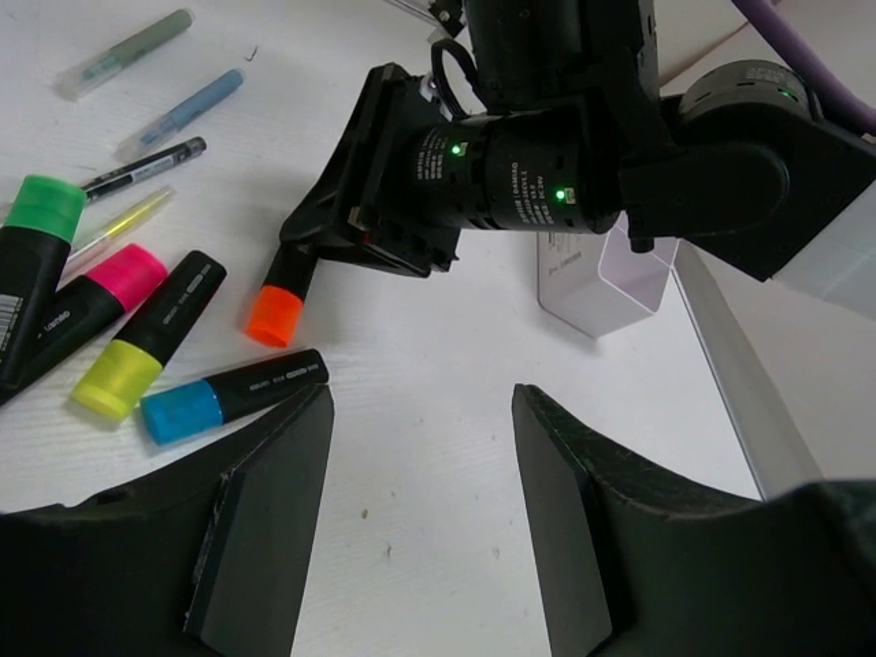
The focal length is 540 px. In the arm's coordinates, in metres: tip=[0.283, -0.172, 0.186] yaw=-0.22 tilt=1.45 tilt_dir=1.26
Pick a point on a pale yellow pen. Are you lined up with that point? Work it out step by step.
Pale yellow pen: pixel (86, 249)
Going straight down, the gripper lands at: (217, 510)
Gap right in the image ≈ -0.094 m
Gap up in the image ≈ 0.116 m
Image right, in the arm's axes = (cos(yaw), sin(yaw)) = (cos(-0.22), sin(-0.22)) = (0.976, -0.218)
Image up, in the arm's axes = (-sin(yaw), cos(yaw)) = (0.218, 0.976)
Move = gap right · image right + gap up · image up = -0.094 · (0.976, -0.218) + 0.116 · (0.218, 0.976) = (-0.066, 0.134) m
Goal = tip + move = (0.283, -0.172) + (-0.066, 0.134) = (0.217, -0.038) m
Length of the move = √((-0.066)² + 0.134²) = 0.149 m
Lined up (within 0.02 m)? 0.149 ≥ 0.02, so no
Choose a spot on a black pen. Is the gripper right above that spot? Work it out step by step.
Black pen: pixel (159, 163)
Going straight down, the gripper lands at: (217, 510)
Gap right in the image ≈ -0.078 m
Gap up in the image ≈ 0.187 m
Image right, in the arm's axes = (cos(yaw), sin(yaw)) = (cos(-0.22), sin(-0.22)) = (0.976, -0.218)
Image up, in the arm's axes = (-sin(yaw), cos(yaw)) = (0.218, 0.976)
Move = gap right · image right + gap up · image up = -0.078 · (0.976, -0.218) + 0.187 · (0.218, 0.976) = (-0.035, 0.200) m
Goal = tip + move = (0.283, -0.172) + (-0.035, 0.200) = (0.248, 0.028) m
Length of the move = √((-0.035)² + 0.200²) = 0.203 m
Lined up (within 0.02 m)? 0.203 ≥ 0.02, so no
